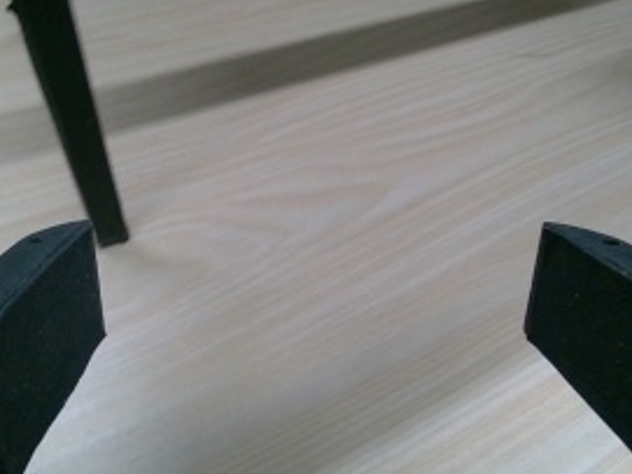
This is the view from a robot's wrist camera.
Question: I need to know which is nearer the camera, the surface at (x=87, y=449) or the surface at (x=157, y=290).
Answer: the surface at (x=87, y=449)

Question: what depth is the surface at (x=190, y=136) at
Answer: 9.7 inches

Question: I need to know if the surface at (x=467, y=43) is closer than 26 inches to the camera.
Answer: yes

